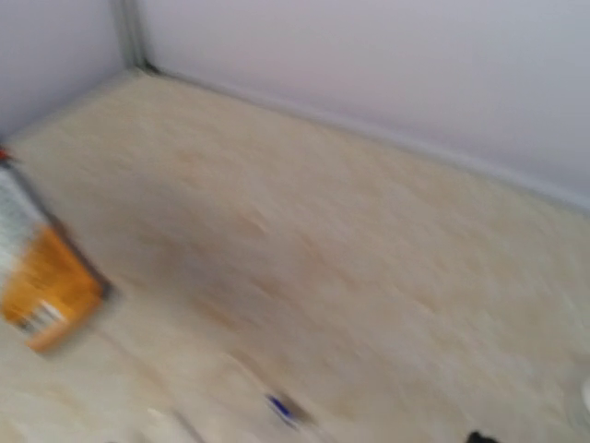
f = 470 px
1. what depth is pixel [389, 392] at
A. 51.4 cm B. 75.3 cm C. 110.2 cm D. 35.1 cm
D. 35.1 cm
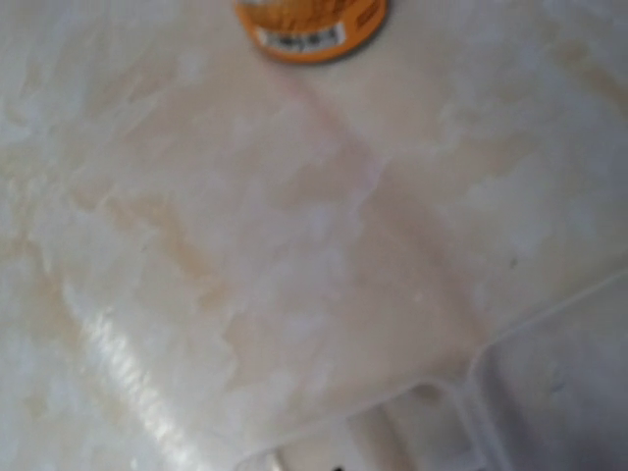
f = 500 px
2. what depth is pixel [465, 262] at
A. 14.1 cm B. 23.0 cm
A. 14.1 cm
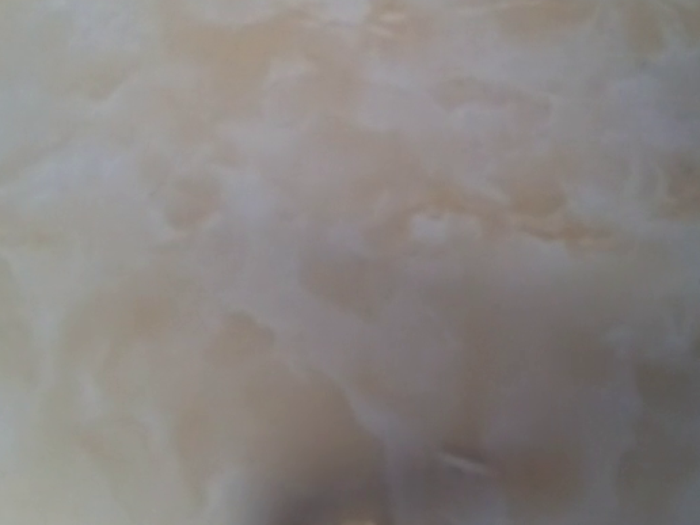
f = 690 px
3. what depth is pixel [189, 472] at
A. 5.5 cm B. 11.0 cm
B. 11.0 cm
